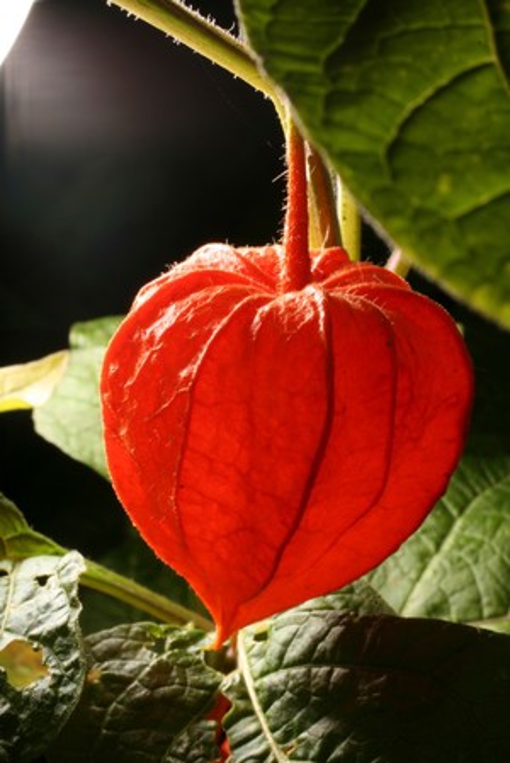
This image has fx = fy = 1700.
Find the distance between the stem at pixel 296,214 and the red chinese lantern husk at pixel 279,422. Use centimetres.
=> 3.3 cm
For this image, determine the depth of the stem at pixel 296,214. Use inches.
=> 9.1 in
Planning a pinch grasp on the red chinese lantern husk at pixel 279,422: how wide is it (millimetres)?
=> 47 mm
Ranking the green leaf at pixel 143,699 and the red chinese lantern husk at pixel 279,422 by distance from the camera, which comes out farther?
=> the green leaf
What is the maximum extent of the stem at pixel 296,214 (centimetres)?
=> 2.3 cm
